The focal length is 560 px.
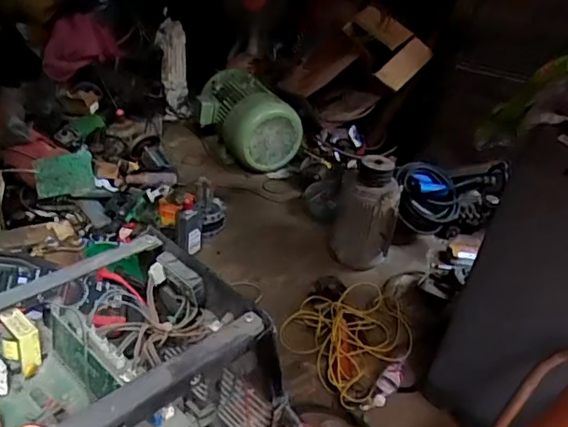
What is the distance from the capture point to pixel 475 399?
54.68 inches

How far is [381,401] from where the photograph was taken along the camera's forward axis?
1462 mm

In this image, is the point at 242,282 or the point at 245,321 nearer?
the point at 245,321

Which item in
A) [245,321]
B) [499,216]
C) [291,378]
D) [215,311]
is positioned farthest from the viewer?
[291,378]

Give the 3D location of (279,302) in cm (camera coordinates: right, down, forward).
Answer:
(-1.5, 25.9, 162.0)

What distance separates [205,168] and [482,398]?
1.04 meters

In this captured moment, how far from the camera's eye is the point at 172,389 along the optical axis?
0.989 feet

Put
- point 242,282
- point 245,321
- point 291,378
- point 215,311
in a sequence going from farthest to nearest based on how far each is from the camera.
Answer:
point 242,282
point 291,378
point 215,311
point 245,321

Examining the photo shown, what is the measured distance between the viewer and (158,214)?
5.197ft

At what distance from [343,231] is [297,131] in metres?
0.34

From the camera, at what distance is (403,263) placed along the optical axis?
1.70 m

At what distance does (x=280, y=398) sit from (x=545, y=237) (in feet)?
2.74

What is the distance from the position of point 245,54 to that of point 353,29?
0.40 meters

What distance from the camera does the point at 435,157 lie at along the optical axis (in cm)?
169.1

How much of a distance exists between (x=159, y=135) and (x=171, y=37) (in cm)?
31.7

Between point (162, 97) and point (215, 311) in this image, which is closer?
point (215, 311)

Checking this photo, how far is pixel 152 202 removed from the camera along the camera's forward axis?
1.58 metres

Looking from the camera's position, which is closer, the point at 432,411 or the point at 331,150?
the point at 432,411

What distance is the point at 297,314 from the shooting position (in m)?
1.55

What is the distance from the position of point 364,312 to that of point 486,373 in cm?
36.0

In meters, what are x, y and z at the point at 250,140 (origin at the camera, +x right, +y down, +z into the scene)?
(-0.102, -0.218, 1.665)

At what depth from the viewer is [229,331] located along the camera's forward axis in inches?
13.39

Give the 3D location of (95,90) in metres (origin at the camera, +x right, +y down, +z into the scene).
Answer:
(-0.509, -0.332, 1.485)
